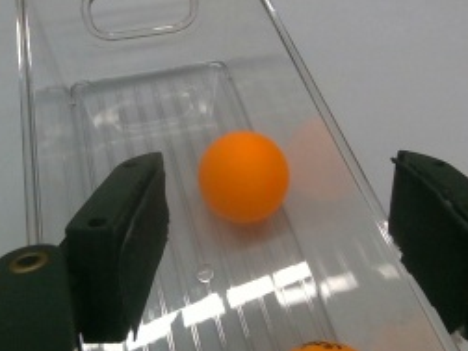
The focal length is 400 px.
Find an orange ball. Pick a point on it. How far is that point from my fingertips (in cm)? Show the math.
Where the fingertips would meet: at (274, 183), depth ~ 11.4 cm
Orange ball: at (244, 169), depth ~ 16.3 cm
Forward = object depth - fingertip depth = 16.3 - 11.4 = 4.9 cm
Right of the fingertips ~ -0.8 cm
Down from the fingertips ~ -0.2 cm
Distance = sqrt(forward**2 + right**2 + down**2) = sqrt(4.9**2 + (-0.8)**2 + (-0.2)**2) = 5.0 cm
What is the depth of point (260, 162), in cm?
16.5
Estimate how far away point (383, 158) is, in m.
0.222
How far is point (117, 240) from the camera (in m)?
0.069
